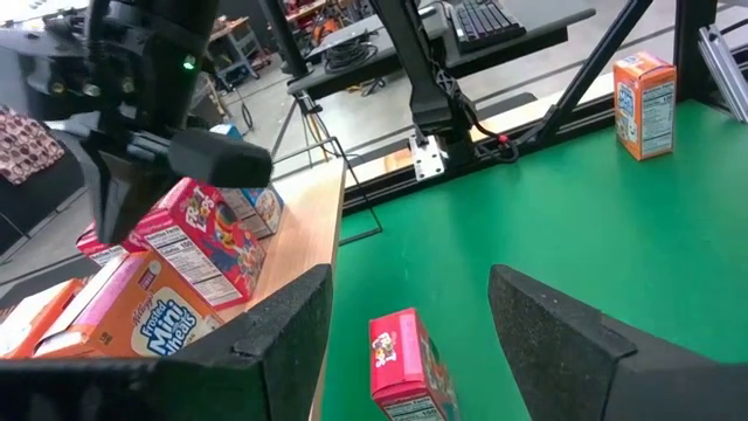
**Question:** left/right + up/down from the gripper's centerline to the orange box at (138, 315)
Answer in a sentence.
**Answer:** Move 0.159 metres to the left and 0.083 metres down to align with the orange box at (138, 315).

**Question:** After going 0.2 metres forward, am I still short of the orange box at (138, 315)? (Y/N)
**Answer:** N

**Question:** I need to know whether the red box at (191, 229) is less than 0.2 metres from the hand's fingertips. (Y/N)
**Answer:** N

